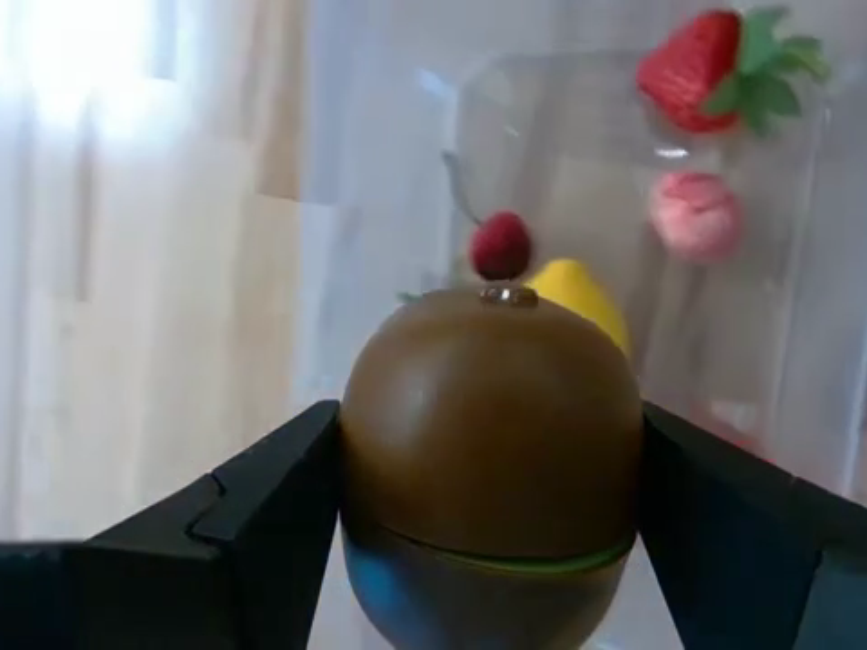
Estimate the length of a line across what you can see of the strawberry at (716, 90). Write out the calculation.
Real span ≈ 4.0 cm
Edge pixels: (677, 126), (778, 36)
Span in pixels = √((778 − 677)² + (126 − 36)²) = 135 px
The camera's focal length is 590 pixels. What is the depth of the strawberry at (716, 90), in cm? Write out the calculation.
Distance from the camera = focal length × real span ÷ span in pixels = 590 × 4.0 ÷ 135 = 17.5 cm
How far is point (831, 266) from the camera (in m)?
0.18
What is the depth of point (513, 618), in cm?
8.5
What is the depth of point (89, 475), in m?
0.31
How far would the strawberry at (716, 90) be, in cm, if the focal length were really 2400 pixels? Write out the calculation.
Distance from the camera = focal length × real span ÷ span in pixels = 2400 × 4.0 ÷ 135 = 71.1 cm
